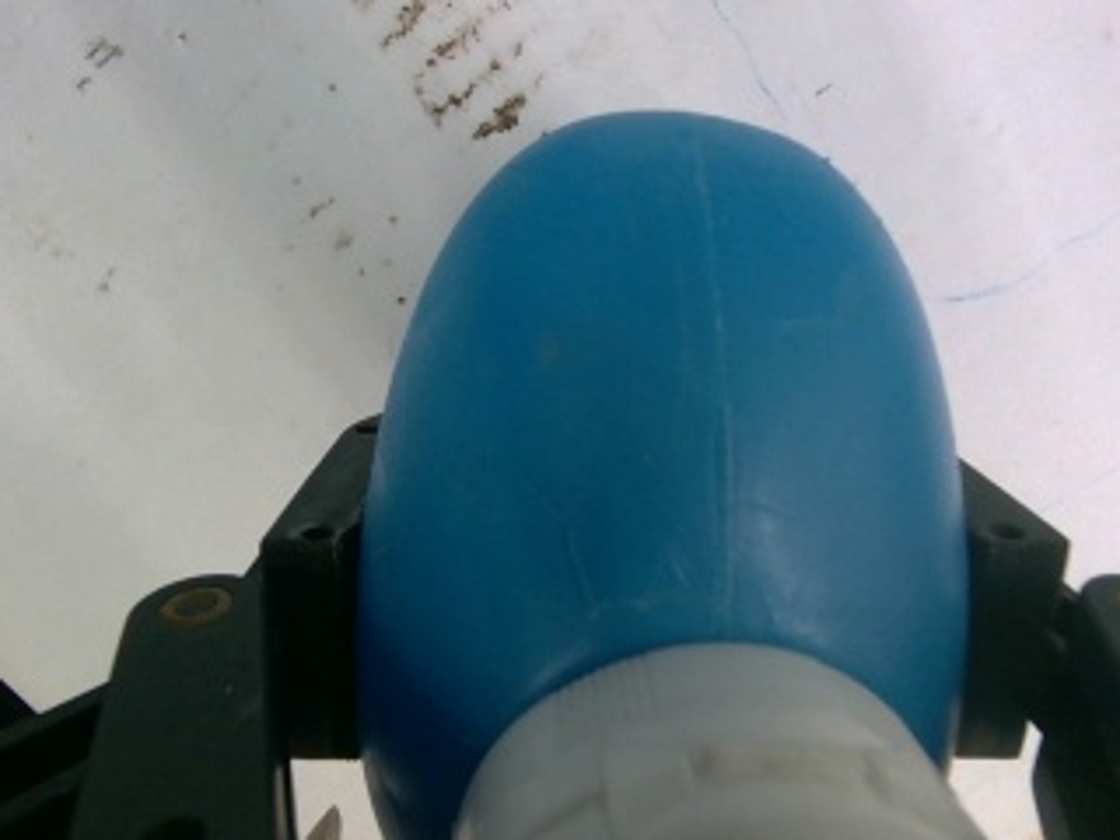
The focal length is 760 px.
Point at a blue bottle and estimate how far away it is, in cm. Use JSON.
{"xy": [663, 456], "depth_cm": 6.9}
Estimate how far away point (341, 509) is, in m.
0.09
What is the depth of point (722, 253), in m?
0.08
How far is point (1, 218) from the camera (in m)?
0.20
